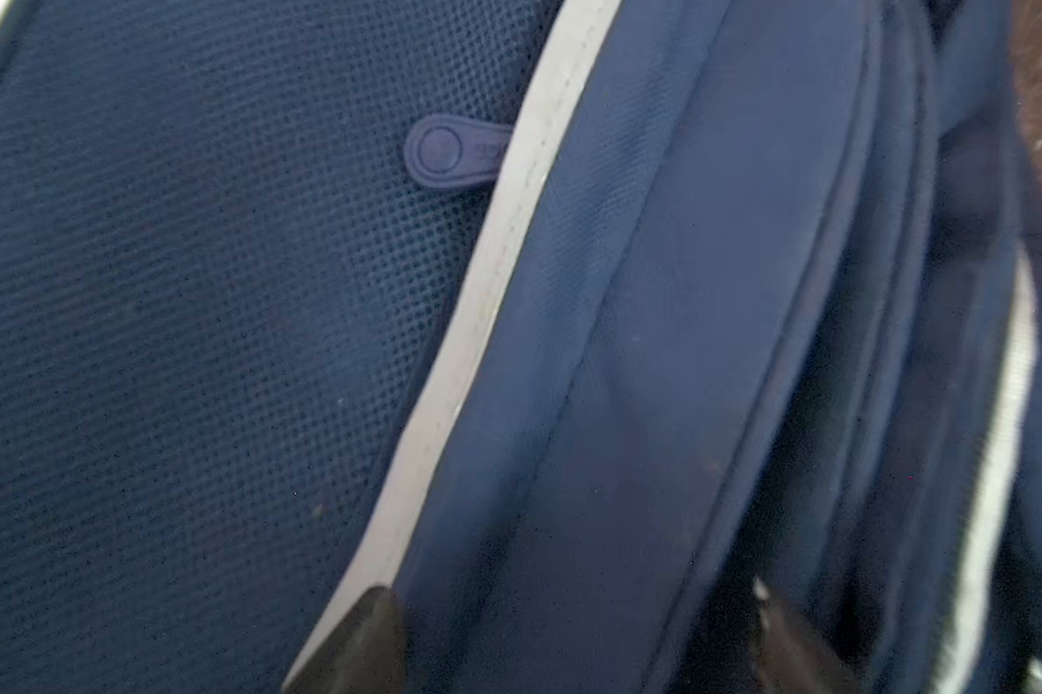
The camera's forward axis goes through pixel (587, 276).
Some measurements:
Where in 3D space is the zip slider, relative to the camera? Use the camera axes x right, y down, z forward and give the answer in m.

(-0.021, -0.022, 0.107)

